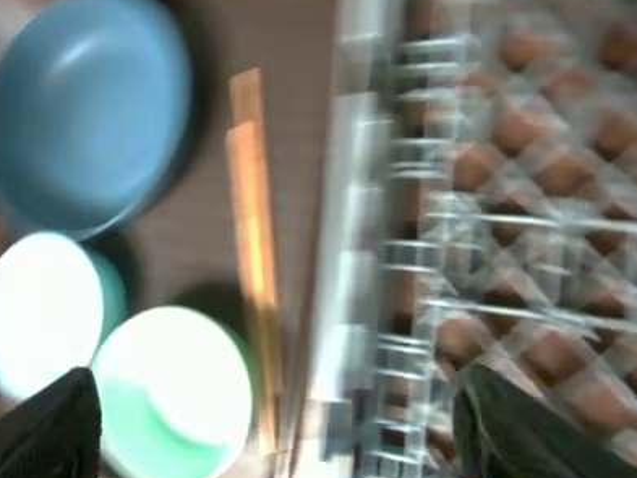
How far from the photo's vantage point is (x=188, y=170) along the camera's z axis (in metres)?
0.407

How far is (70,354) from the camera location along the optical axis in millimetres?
413

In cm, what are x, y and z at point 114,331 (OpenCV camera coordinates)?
(-15.3, 6.9, 38.2)

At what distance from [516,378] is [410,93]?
18.8 cm

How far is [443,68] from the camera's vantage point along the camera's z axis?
1.130ft

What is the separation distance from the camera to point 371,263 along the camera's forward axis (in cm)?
30.0

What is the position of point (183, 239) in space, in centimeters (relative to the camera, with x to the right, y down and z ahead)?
(-10.6, 0.0, 40.5)

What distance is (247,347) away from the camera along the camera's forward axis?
0.379m

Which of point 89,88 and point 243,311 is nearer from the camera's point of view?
point 243,311

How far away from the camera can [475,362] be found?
1.108ft

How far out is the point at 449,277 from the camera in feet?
1.112

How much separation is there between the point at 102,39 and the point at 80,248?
0.596 ft

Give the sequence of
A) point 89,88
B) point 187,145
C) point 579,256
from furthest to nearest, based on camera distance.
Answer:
point 89,88 → point 187,145 → point 579,256

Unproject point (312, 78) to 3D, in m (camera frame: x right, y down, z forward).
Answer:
(-0.005, -0.118, 0.384)

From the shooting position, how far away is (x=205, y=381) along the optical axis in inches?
15.09

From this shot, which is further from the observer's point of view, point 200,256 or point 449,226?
point 200,256

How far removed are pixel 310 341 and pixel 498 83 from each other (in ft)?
0.684

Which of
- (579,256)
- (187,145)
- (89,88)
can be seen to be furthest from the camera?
(89,88)

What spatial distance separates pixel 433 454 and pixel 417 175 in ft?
0.573

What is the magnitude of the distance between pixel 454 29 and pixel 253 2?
156 mm

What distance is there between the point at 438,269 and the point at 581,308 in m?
0.081

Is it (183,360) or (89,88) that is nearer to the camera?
(183,360)

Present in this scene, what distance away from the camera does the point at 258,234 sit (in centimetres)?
38.3
